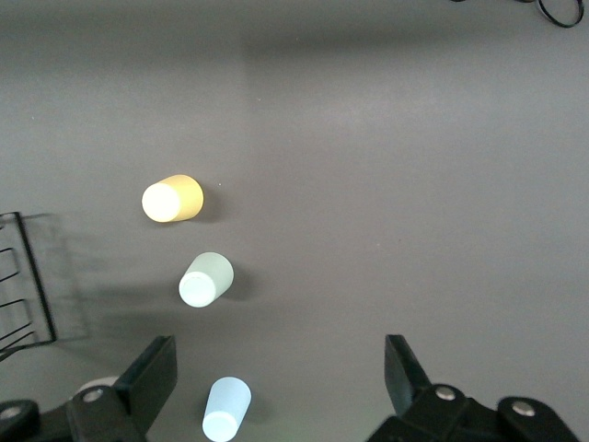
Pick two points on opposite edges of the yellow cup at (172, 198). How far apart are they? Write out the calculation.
Actual size: about 6.4 cm
Opposite edges: (166, 179), (179, 220)
Apparent size = sqrt((179 - 166)^2 + (220 - 179)^2) = 43 px
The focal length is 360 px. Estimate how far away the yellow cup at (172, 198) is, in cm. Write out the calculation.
Distance = focal length * actual size / apparent size = 360 * 6.4 / 43 = 53.6 cm
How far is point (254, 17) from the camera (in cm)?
54.8
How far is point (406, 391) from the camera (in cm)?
11.8
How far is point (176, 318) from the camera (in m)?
0.64
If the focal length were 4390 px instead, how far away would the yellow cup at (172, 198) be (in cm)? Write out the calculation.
Distance = focal length * actual size / apparent size = 4390 * 6.4 / 43 = 653.4 cm
